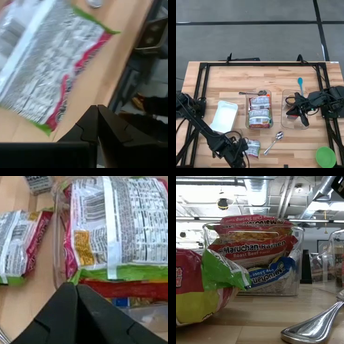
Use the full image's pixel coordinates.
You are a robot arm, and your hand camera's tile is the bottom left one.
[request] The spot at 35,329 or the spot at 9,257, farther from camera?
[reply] The spot at 9,257
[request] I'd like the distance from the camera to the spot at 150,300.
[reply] Approximately 0.295 m
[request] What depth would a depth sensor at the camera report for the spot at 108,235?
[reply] Approximately 0.255 m
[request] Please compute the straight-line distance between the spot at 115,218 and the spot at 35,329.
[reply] Approximately 0.206 m
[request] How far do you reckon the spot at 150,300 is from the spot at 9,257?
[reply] Approximately 0.187 m
